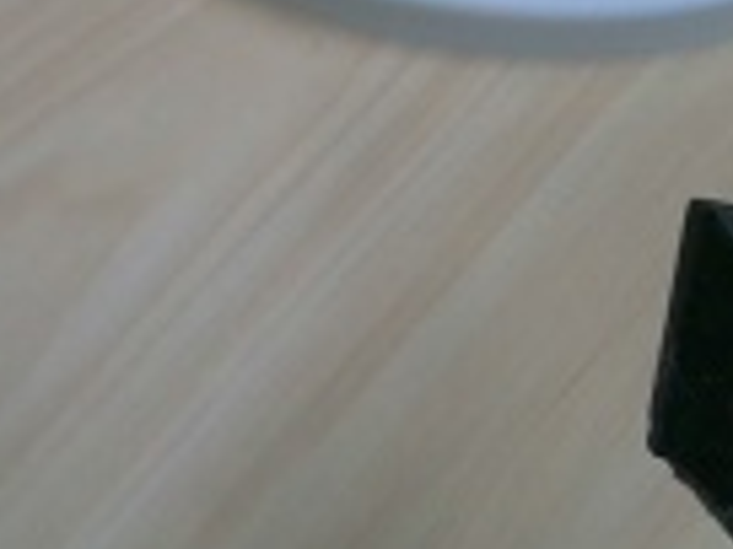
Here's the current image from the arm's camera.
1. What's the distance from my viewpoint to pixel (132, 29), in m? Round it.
0.23m.
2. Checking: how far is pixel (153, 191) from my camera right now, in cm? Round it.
20cm.
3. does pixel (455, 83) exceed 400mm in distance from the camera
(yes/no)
No.
